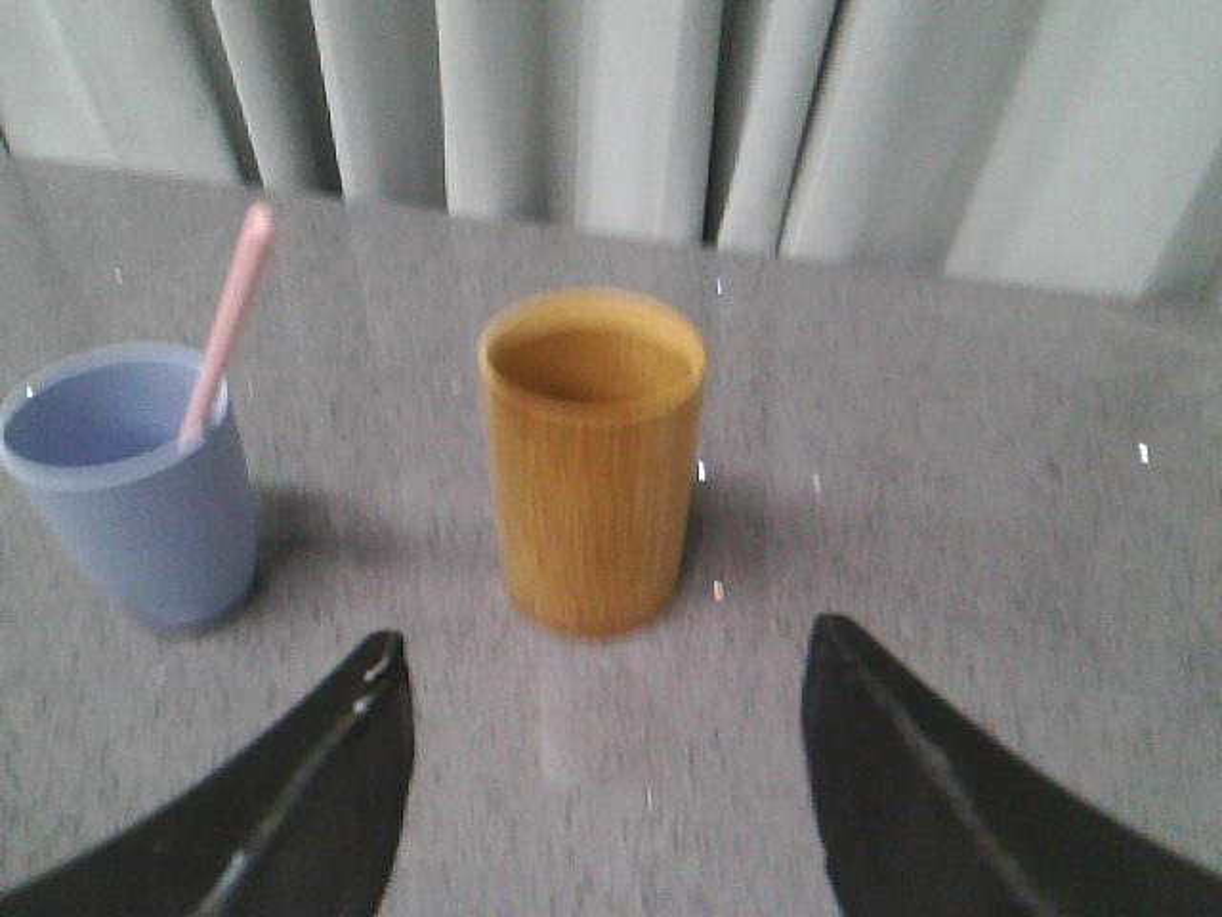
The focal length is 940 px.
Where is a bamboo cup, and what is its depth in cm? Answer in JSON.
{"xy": [592, 371], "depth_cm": 37.2}
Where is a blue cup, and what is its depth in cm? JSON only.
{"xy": [149, 516], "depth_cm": 32.9}
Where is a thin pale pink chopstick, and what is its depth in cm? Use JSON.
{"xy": [256, 237], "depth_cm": 28.0}
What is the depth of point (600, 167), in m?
0.649
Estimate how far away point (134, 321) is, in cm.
56.0
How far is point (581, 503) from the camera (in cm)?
32.9
